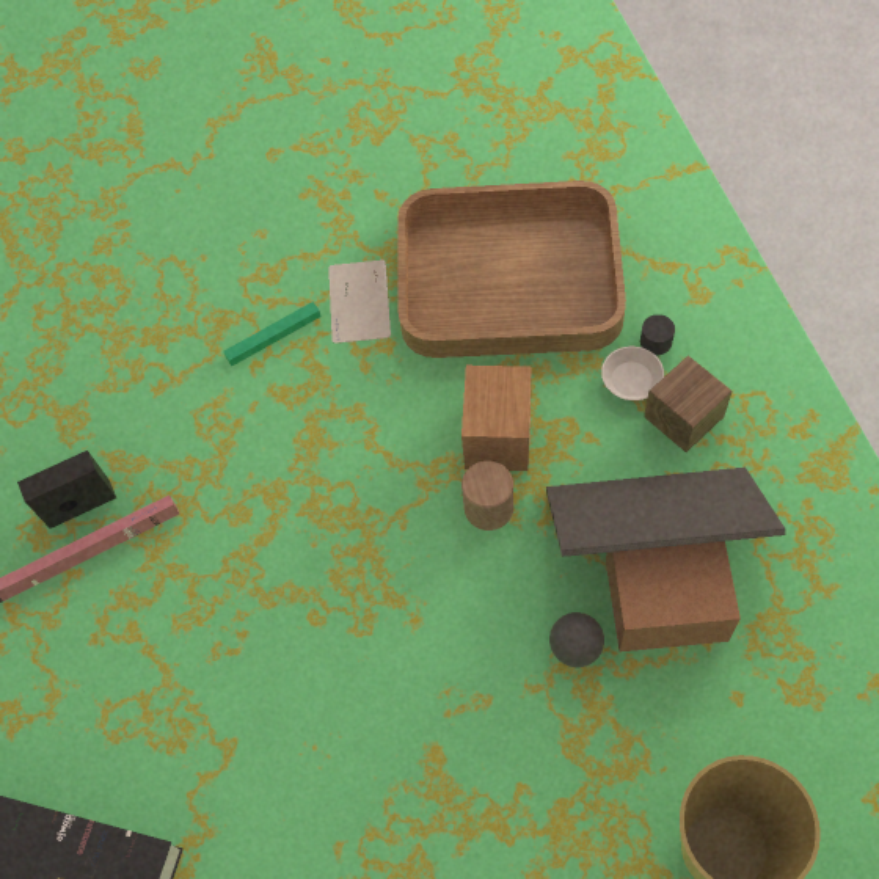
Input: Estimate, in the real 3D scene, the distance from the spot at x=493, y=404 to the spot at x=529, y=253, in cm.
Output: Approx. 20 centimeters
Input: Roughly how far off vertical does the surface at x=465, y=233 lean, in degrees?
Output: Approx. 90°
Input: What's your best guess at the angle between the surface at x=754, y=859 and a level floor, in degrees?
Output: Approx. 1°
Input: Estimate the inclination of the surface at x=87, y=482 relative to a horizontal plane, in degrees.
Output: Approx. 89°
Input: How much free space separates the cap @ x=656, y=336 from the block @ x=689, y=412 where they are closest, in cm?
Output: Approx. 3 centimeters
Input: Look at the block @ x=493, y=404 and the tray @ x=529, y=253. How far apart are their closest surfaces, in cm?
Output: Approx. 5 centimeters
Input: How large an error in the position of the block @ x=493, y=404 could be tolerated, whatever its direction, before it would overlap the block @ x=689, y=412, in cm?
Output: Approx. 10 centimeters
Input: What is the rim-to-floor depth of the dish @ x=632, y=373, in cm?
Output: Approx. 1 centimeter
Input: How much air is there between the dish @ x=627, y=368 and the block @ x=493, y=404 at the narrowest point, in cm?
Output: Approx. 6 centimeters
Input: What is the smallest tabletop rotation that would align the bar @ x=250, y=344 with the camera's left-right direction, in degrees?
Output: Approx. 32°
